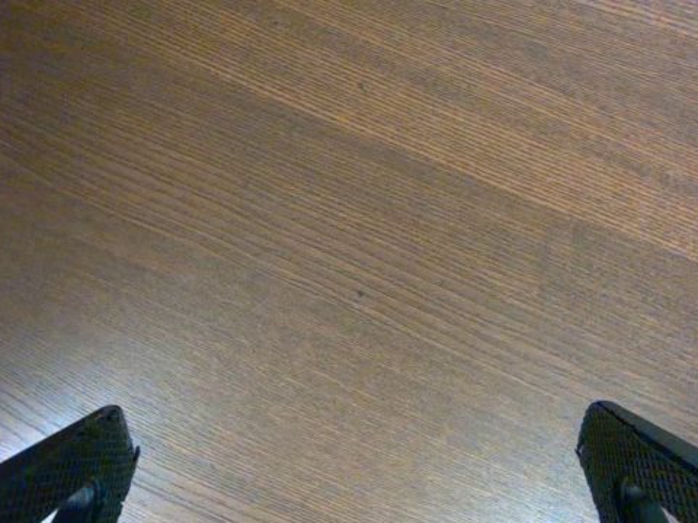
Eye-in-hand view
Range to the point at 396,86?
11.5 inches
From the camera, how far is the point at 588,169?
10.9 inches
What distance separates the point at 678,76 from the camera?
10.7 inches
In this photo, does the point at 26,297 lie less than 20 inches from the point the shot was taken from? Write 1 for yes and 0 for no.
1
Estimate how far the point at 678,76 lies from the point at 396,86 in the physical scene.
6.6 inches
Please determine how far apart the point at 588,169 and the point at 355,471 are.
9.2 inches
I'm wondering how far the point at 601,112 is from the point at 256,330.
9.8 inches
